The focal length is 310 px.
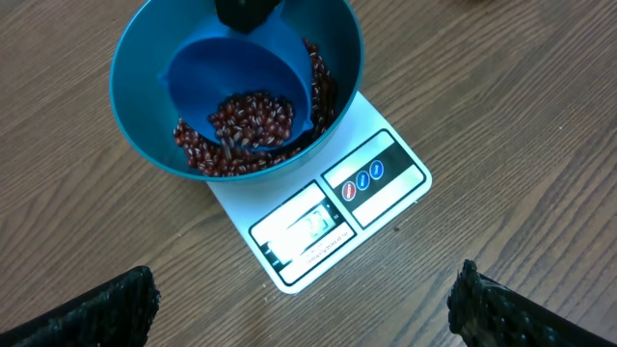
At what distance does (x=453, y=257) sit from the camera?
0.25m

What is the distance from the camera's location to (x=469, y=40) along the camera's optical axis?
30.5 cm

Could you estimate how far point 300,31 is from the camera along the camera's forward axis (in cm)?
26.2

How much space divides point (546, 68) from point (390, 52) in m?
0.14

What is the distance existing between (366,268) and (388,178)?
74 mm

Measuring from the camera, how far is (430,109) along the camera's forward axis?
0.29 metres

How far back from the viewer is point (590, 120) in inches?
10.68

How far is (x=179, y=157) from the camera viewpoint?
22.8 centimetres

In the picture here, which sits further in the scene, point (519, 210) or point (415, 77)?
point (415, 77)

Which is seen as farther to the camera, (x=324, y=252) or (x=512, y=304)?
(x=324, y=252)

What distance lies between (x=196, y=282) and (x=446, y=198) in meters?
0.22

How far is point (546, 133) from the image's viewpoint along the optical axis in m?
0.27

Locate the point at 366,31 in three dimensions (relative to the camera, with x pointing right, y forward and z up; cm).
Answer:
(5.8, 31.9, 14.6)

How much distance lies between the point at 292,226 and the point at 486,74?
0.23 metres

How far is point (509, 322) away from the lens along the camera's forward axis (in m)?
0.07

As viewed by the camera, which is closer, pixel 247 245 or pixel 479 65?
pixel 247 245

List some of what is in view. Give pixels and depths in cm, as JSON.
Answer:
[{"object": "scale", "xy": [387, 183], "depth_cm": 25.4}, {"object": "bowl", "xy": [336, 39], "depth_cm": 23.2}]

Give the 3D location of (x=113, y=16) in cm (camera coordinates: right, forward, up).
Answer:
(-22.7, 35.8, 18.2)
